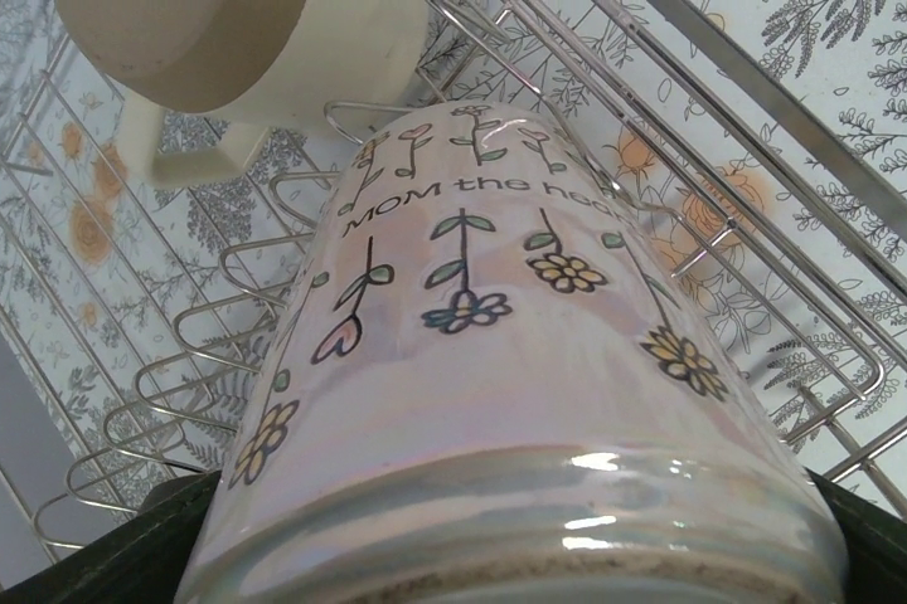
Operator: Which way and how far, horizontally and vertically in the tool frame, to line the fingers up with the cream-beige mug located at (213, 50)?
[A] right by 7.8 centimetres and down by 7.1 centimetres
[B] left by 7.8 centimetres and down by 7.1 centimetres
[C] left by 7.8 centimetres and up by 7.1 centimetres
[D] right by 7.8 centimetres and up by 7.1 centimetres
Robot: C
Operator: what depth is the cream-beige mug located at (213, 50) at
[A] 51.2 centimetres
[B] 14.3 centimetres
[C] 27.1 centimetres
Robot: B
